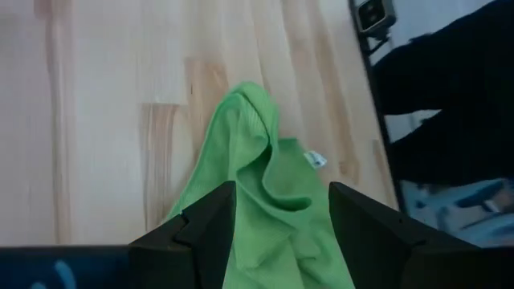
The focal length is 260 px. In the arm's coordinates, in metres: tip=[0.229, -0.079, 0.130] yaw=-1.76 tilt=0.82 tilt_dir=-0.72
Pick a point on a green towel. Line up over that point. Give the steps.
Green towel: pixel (286, 256)
Where the gripper would land: (197, 215)
Error right in the image ≈ 0.065 m
Error up in the image ≈ -0.033 m
Image right, in the arm's axes = (cos(yaw), sin(yaw)) = (cos(-1.76), sin(-1.76)) = (-0.188, -0.982)
Image up, in the arm's axes = (-sin(yaw), cos(yaw)) = (0.982, -0.188)
Move = error right × image right + error up × image up = 0.065 × (-0.188, -0.982) + (-0.033) × (0.982, -0.188) = (-0.045, -0.058) m
Goal = tip + move = (0.229, -0.079) + (-0.045, -0.058) = (0.184, -0.137) m
Length of the move = √((-0.045)² + (-0.058)²) = 0.073 m
Lined up already (within 0.02 m)? 0.073 ≥ 0.02, so no
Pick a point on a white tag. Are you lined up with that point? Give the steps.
White tag: pixel (315, 157)
Where the gripper would land: (197, 215)
Error right in the image ≈ 0.125 m
Error up in the image ≈ 0.066 m
Image right, in the arm's axes = (cos(yaw), sin(yaw)) = (cos(-1.76), sin(-1.76)) = (-0.188, -0.982)
Image up, in the arm's axes = (-sin(yaw), cos(yaw)) = (0.982, -0.188)
Move = error right × image right + error up × image up = 0.125 × (-0.188, -0.982) + 0.066 × (0.982, -0.188) = (0.041, -0.135) m
Goal = tip + move = (0.229, -0.079) + (0.041, -0.135) = (0.270, -0.214) m
Length of the move = √(0.041² + (-0.135)²) = 0.141 m
Lined up (within 0.02 m)? 0.141 ≥ 0.02, so no
